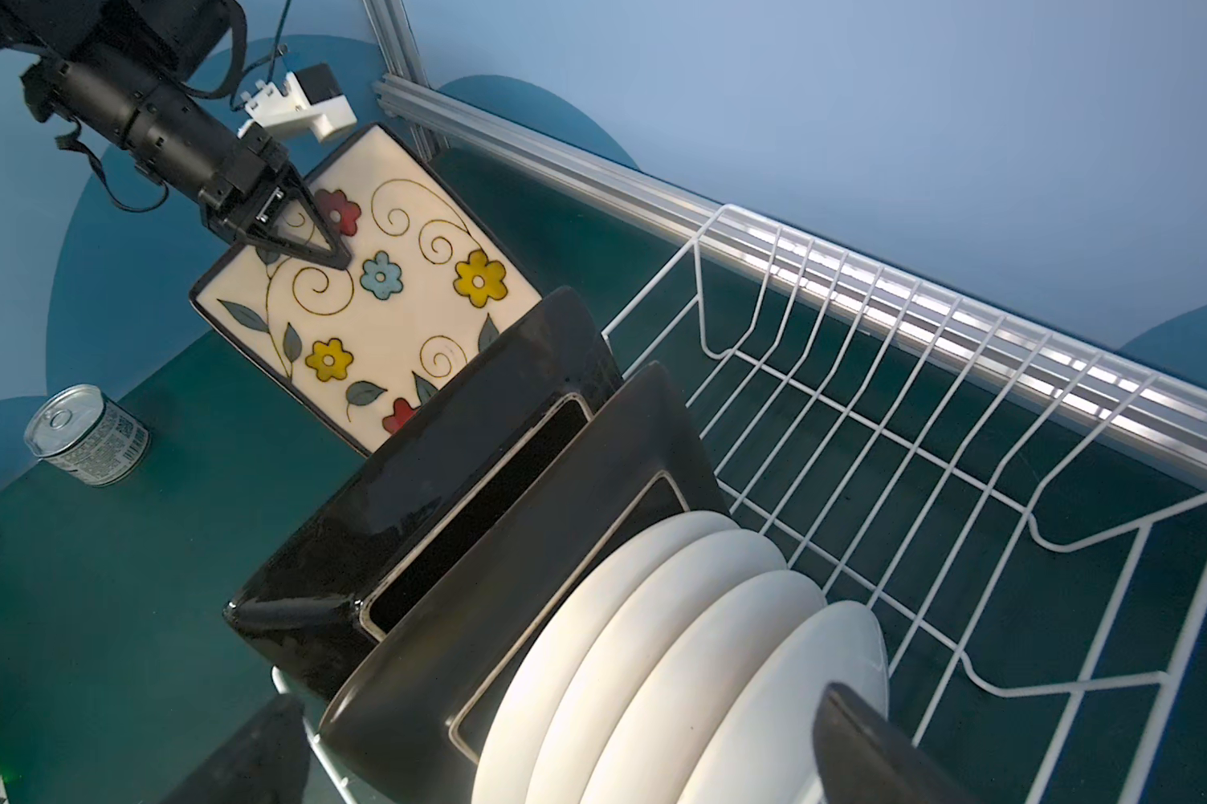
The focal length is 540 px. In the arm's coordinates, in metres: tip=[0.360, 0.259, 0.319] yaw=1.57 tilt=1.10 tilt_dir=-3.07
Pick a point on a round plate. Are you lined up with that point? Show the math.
Round plate: at (541, 680)
Going straight down, the gripper lands at: (596, 770)
Gap right in the picture ≈ -0.019 m
Gap up in the picture ≈ 0.029 m
Picture right, in the arm's axes = (cos(yaw), sin(yaw)) = (cos(1.57), sin(1.57)) = (0.001, 1.000)
Picture up, in the arm's axes = (-sin(yaw), cos(yaw)) = (-1.000, 0.001)
Move = gap right · picture right + gap up · picture up = -0.019 · (0.001, 1.000) + 0.029 · (-1.000, 0.001) = (-0.029, -0.019) m
Target = tip + move = (0.360, 0.259) + (-0.029, -0.019) = (0.331, 0.240) m
Length of the move = √((-0.029)² + (-0.019)²) = 0.035 m
Lined up (within 0.02 m)? 0.035 ≥ 0.02, so no
